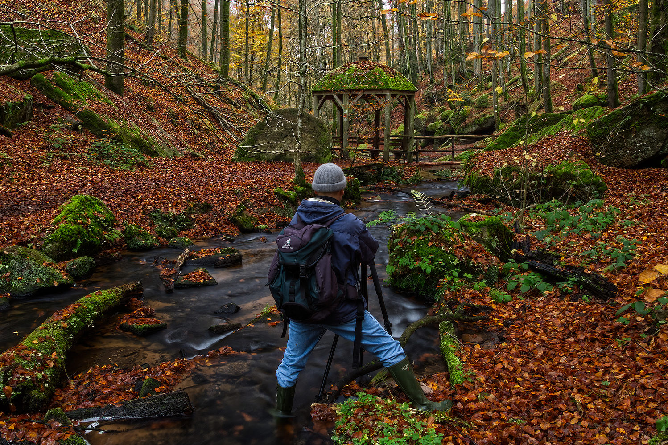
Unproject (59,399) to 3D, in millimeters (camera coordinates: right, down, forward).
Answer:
(-2398, 1547, 3490)

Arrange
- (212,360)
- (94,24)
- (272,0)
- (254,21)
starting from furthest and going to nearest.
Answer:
(254,21) → (94,24) → (272,0) → (212,360)

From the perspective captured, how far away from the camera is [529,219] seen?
8359 millimetres

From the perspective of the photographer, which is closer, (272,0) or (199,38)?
(272,0)

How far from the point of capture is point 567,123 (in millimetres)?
12172

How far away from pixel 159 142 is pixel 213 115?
598 centimetres

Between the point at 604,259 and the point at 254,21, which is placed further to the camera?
the point at 254,21

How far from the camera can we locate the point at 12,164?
990 cm

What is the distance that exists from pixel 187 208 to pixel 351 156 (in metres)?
11.8

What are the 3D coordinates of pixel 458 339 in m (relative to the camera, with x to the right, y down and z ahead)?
(1.43, 1.34, 4.59)

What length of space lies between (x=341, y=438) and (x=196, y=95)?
548 cm

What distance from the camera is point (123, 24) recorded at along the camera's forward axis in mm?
14484

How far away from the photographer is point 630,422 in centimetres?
277

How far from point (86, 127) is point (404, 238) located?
1194cm

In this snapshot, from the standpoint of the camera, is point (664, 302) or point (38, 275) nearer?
point (664, 302)

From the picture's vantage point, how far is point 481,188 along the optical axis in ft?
39.9

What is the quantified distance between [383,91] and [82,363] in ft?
51.7

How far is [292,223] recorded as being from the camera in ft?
9.71

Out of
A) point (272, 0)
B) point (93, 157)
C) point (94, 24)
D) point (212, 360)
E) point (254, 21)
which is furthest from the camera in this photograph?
point (254, 21)

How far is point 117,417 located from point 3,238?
4898mm

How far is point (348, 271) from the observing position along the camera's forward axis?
2.91 metres

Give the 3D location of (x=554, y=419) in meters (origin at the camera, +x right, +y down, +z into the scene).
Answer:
(1.65, 1.48, 3.00)

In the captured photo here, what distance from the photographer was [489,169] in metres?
12.2
